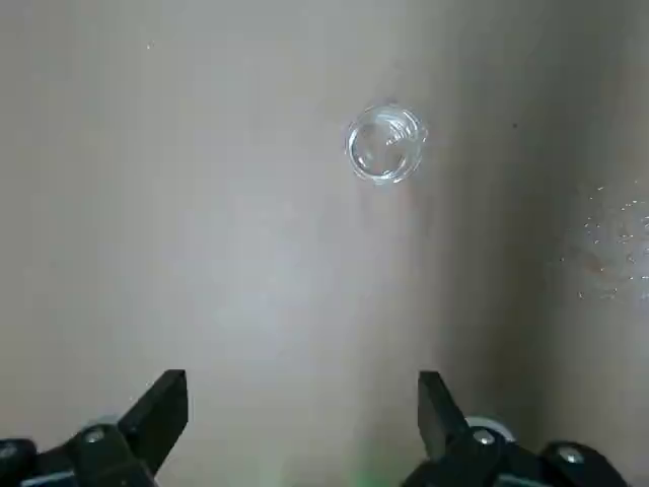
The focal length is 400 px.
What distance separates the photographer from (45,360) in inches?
26.35

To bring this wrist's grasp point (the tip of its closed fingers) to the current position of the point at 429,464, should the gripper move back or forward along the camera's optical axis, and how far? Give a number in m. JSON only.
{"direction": "back", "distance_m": 0.074}

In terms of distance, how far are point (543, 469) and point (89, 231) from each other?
2.238 ft

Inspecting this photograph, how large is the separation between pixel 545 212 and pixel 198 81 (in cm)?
54.1

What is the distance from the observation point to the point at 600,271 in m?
0.588

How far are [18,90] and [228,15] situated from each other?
33.5 centimetres

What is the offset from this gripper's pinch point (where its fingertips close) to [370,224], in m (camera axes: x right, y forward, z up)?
(0.075, 0.439, 0.087)

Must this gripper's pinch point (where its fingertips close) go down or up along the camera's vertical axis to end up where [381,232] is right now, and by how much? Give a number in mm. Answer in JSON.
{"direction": "up", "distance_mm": 75}

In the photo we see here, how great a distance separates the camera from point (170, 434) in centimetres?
13.1

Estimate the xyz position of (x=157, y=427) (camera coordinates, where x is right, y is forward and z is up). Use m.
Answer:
(-0.051, 0.119, -0.054)

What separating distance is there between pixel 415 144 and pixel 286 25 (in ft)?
0.803

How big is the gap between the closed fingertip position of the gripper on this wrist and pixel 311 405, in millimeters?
547

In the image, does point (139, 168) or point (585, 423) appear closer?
point (139, 168)

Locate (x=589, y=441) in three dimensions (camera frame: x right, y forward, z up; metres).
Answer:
(0.435, 0.644, -0.318)

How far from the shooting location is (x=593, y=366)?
2.030 ft

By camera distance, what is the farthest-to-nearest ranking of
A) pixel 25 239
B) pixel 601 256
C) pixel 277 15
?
pixel 25 239, pixel 601 256, pixel 277 15

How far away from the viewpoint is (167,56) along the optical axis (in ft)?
1.839

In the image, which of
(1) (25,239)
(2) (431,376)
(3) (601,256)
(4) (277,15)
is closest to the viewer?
(2) (431,376)

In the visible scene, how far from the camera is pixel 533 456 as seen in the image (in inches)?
3.80

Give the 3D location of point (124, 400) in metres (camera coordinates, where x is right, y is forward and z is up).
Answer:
(-0.351, 0.677, -0.262)

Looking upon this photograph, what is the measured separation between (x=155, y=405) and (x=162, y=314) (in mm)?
569

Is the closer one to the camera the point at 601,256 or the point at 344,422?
the point at 601,256

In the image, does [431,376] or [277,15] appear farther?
[277,15]

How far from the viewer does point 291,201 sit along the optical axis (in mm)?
593

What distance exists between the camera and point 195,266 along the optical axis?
0.621m

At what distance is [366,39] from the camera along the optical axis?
54.3 centimetres

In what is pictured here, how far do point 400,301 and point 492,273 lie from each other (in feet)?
0.480
